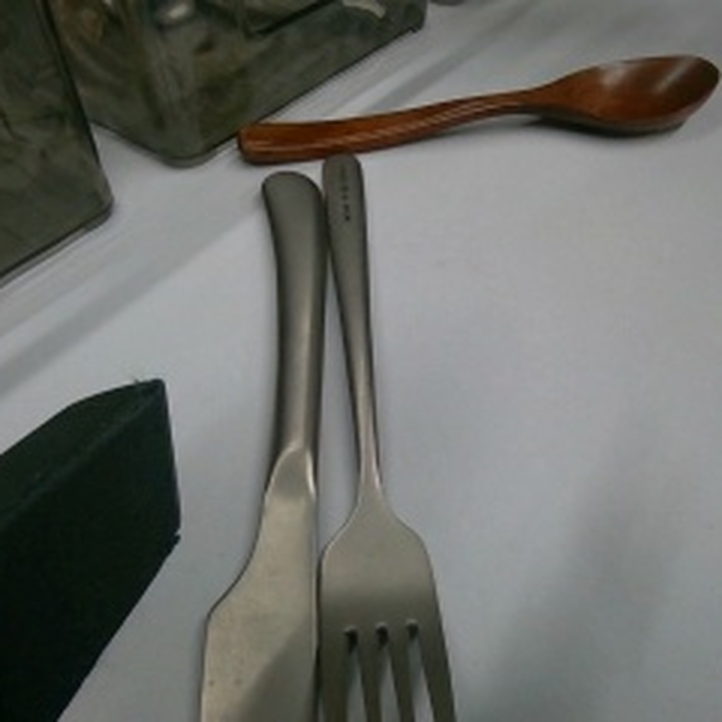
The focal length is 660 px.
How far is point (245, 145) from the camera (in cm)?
21.5
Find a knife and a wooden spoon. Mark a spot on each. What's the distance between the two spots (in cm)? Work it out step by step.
Knife: pixel (263, 624), depth ≈ 12.7 cm
Wooden spoon: pixel (630, 97), depth ≈ 24.1 cm
Difference in the image plane ≈ 18.3 cm
Depth difference = 24.1 - 12.7 = 11.4 cm
Straight-line distance = √(difference in the image plane² + depth difference²) = √(18.3² + 11.4²) = 21.6 cm
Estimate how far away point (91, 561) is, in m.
0.07
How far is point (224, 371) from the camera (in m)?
0.17
